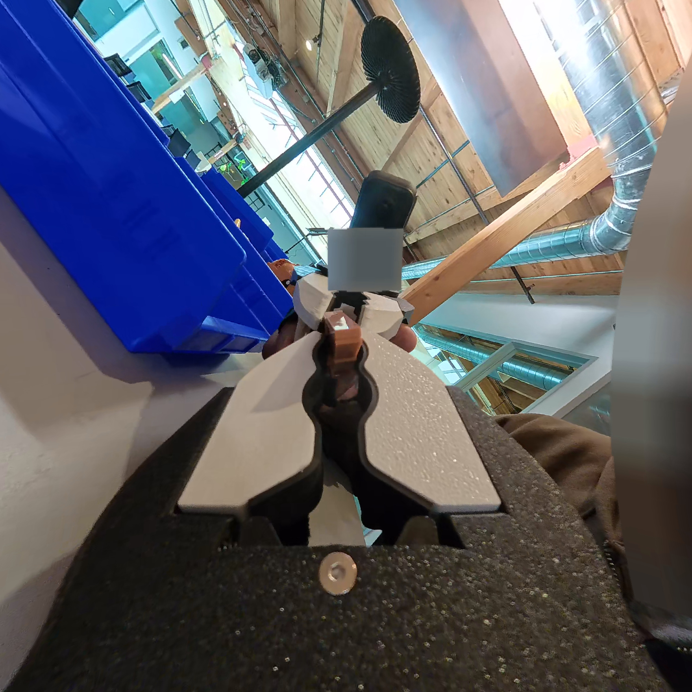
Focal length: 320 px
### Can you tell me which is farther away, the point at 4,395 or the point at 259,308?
The point at 259,308

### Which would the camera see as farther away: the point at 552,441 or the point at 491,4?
The point at 491,4

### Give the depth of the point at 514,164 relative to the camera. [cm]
208.4 cm

